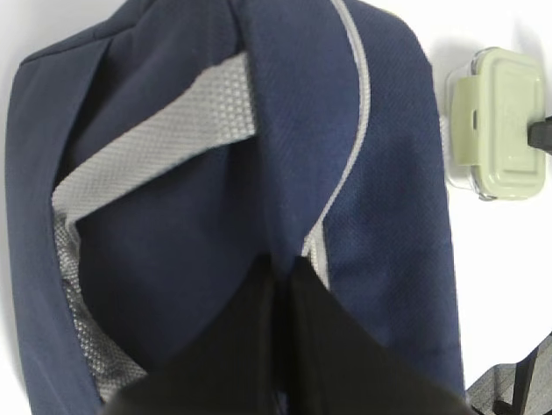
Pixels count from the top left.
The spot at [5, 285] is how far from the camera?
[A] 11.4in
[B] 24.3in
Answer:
A
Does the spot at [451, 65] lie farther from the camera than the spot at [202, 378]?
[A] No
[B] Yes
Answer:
B
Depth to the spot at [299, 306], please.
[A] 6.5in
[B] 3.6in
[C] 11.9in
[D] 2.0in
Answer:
B
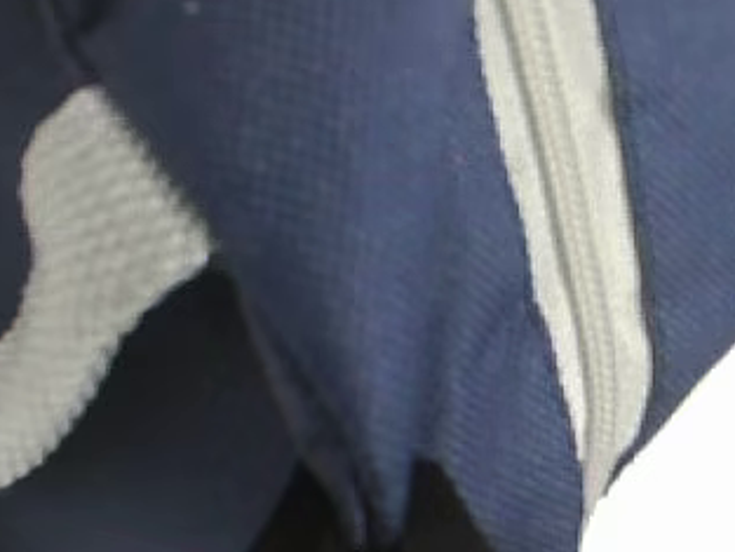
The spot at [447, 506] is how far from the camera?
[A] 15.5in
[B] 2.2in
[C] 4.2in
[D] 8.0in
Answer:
C
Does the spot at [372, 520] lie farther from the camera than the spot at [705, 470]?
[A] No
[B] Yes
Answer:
A
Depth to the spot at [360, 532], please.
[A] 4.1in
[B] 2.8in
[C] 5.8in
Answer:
A
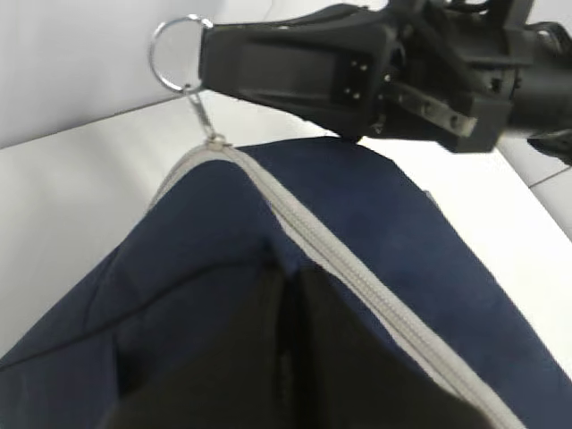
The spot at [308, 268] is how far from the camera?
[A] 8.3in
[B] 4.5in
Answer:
B
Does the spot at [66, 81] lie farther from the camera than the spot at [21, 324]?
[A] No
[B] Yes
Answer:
B
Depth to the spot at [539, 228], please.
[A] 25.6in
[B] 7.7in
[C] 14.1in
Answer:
A
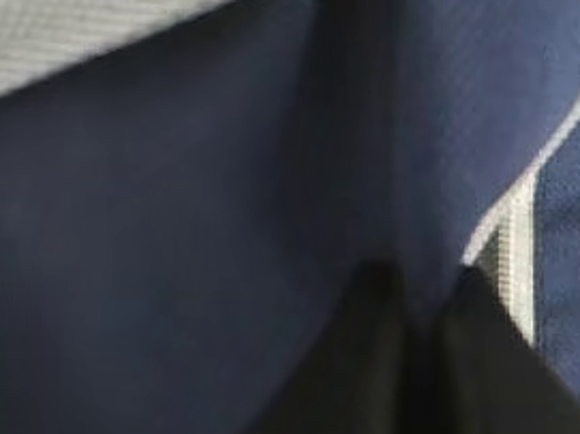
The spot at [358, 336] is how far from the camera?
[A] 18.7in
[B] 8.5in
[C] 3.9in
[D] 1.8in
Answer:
C
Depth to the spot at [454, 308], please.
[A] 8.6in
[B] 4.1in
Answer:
B
